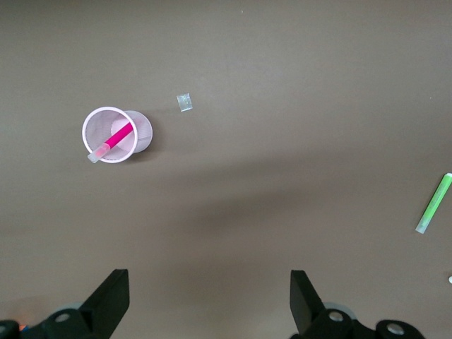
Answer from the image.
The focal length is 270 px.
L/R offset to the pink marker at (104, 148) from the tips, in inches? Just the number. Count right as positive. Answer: -7.6
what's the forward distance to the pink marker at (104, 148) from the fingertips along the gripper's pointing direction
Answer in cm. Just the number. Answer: 28.7
